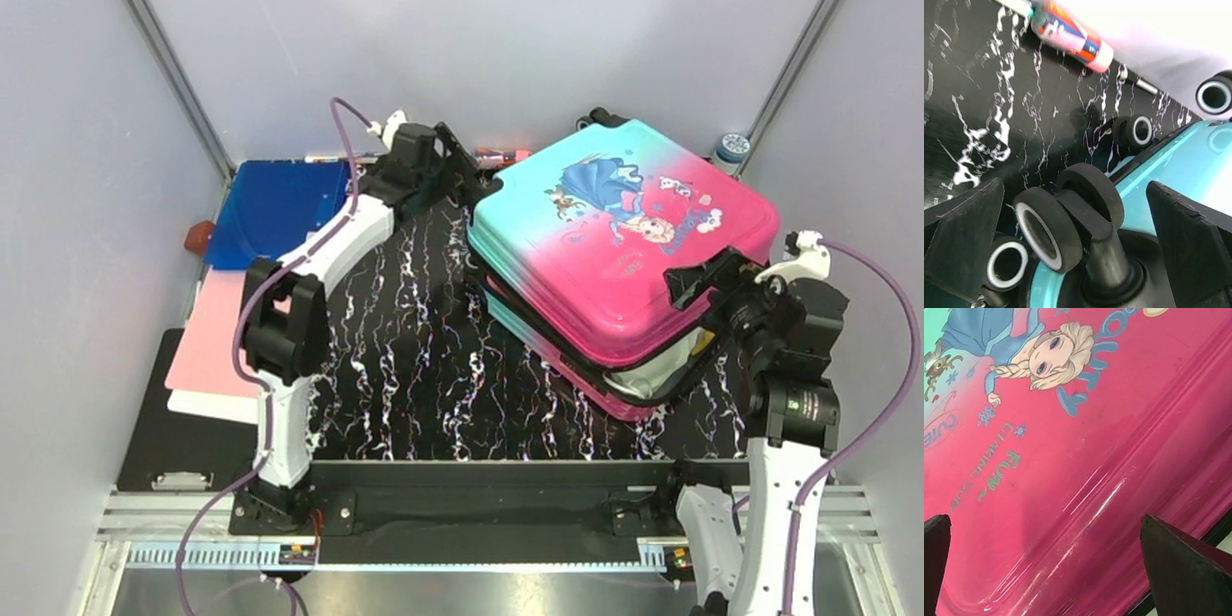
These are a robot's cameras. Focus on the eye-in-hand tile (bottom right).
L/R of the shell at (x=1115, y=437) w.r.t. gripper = right
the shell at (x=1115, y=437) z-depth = 0.193 metres
